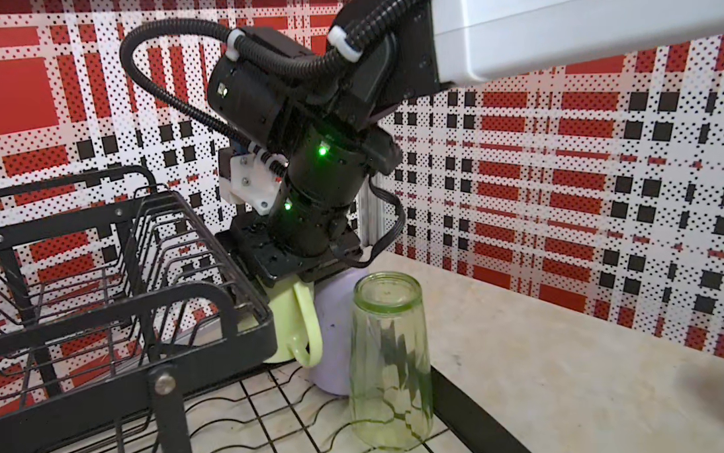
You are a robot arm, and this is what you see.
- the pale green ceramic mug at 295,318 observed depth: 391 mm
- nearest to cam (the spot at 691,100|the spot at 311,144): the spot at 311,144
- camera depth of the spot at 480,179: 786 mm
- the spot at 717,199 z distance from camera: 599 mm
